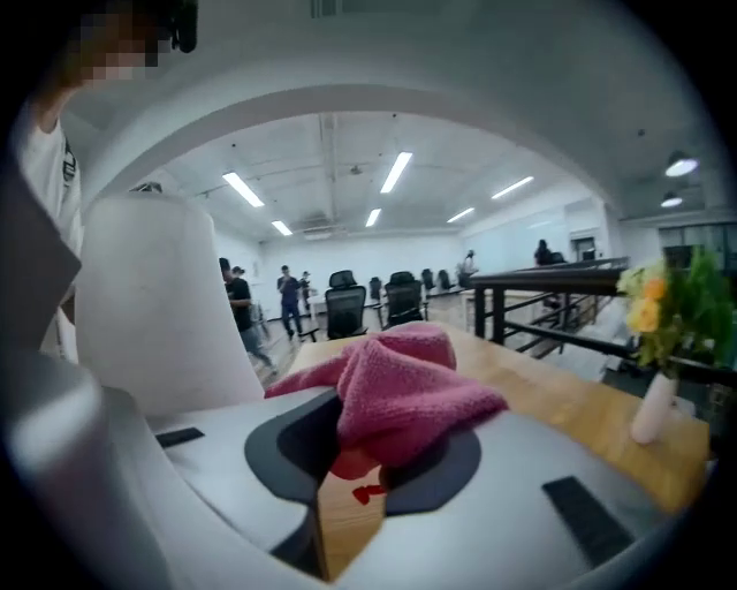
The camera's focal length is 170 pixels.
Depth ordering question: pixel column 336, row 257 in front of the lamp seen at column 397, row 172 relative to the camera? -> no
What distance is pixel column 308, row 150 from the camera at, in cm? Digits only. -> 228.6
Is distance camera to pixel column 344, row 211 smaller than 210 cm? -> no
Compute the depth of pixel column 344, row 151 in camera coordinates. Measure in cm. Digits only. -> 262.2
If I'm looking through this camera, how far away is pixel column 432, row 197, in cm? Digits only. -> 468.5
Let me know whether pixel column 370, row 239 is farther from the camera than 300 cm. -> yes
